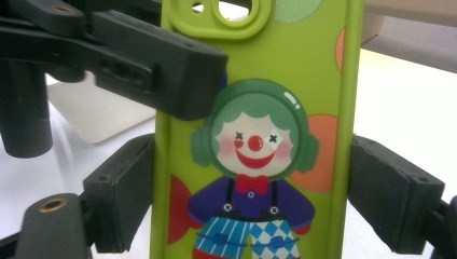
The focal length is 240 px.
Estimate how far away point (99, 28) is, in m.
0.07
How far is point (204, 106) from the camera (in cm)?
8.0
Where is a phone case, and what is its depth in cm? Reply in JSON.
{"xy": [252, 162], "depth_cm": 8.2}
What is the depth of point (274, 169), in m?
0.08
